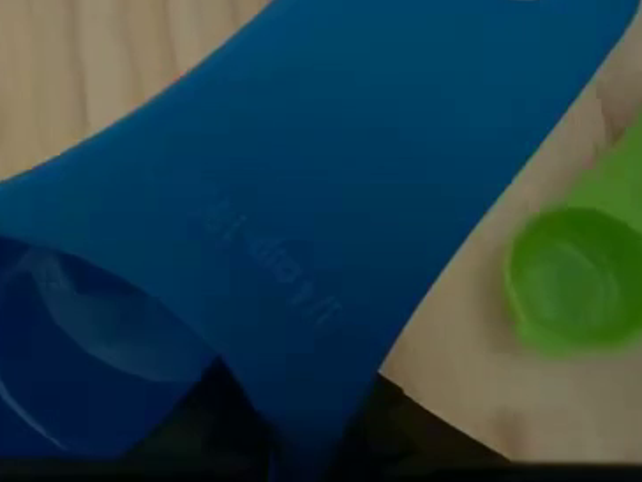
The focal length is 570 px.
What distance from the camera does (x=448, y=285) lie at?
274 millimetres

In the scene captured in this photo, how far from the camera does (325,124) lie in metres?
0.086

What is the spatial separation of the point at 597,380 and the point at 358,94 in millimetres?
222

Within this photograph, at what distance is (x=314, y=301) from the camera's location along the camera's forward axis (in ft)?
0.275

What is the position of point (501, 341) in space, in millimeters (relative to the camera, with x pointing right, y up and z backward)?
(79, -45, -268)

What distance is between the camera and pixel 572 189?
0.251 meters

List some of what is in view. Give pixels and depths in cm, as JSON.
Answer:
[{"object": "blue measuring cup", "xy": [196, 302], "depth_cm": 7.9}]

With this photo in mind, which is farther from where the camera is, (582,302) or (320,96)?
(582,302)

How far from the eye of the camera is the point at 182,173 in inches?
3.09

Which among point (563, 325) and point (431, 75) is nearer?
point (431, 75)

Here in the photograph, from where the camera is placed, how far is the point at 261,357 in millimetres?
81

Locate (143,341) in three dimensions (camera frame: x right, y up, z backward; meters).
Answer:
(-0.039, -0.022, -0.122)

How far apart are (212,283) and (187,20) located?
0.273 m

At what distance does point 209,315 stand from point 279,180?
22mm

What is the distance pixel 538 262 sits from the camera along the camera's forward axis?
0.255 metres

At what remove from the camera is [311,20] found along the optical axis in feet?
0.282

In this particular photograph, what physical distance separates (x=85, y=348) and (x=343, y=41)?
0.277ft

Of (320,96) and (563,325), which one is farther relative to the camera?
(563,325)
